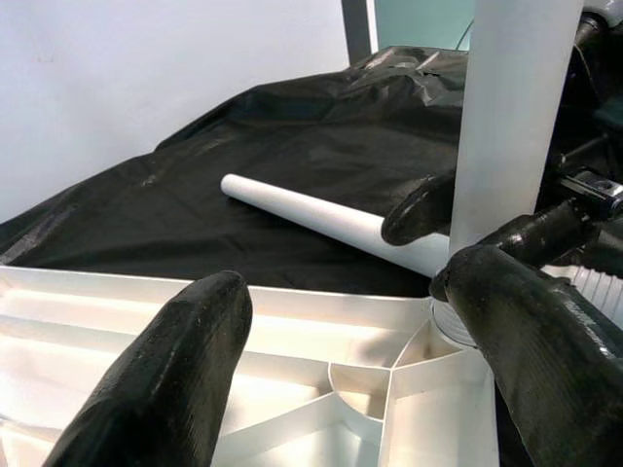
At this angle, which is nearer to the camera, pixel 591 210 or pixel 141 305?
pixel 591 210

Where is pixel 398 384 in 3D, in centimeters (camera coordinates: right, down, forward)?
(4.5, 8.1, 21.5)

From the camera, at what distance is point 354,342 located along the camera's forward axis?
257 millimetres

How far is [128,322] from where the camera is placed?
29.4 cm

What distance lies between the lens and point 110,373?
6.4 cm

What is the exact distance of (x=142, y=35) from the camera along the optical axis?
53.4 cm

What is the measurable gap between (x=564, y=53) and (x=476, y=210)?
0.072 m

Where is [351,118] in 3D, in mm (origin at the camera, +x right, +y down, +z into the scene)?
(49, -159, 530)

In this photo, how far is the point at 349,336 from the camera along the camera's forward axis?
10.30 inches

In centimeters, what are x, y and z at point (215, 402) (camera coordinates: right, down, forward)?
(-2.0, 3.2, 7.7)

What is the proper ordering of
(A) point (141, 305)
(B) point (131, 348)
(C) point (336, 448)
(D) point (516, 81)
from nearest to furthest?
(B) point (131, 348) → (D) point (516, 81) → (C) point (336, 448) → (A) point (141, 305)

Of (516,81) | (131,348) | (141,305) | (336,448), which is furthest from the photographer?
(141,305)

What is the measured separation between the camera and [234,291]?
0.300ft

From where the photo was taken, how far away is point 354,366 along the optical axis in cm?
22.3

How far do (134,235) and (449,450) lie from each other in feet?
1.126

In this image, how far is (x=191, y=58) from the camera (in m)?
0.585

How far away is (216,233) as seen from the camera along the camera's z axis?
388 millimetres

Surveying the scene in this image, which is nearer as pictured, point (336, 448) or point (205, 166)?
point (336, 448)

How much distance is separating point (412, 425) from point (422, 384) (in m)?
0.022

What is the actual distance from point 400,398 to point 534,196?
0.412 feet

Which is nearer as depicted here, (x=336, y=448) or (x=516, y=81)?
(x=516, y=81)

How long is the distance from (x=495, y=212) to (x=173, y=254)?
0.946 ft

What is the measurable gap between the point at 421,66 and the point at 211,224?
45.4cm
